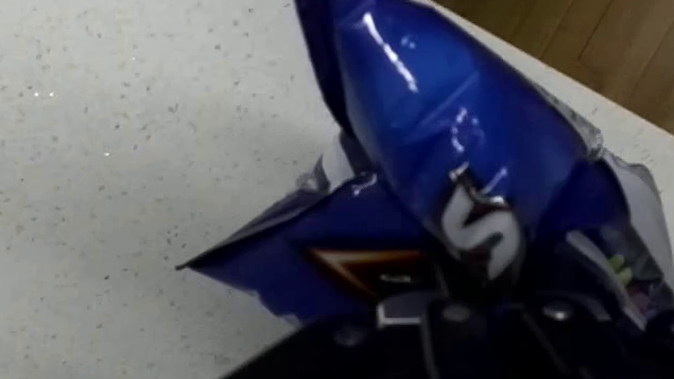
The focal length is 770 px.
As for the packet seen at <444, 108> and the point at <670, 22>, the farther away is the point at <670, 22>.
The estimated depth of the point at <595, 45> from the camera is 132.7 cm.
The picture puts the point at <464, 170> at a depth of 14.7 cm.
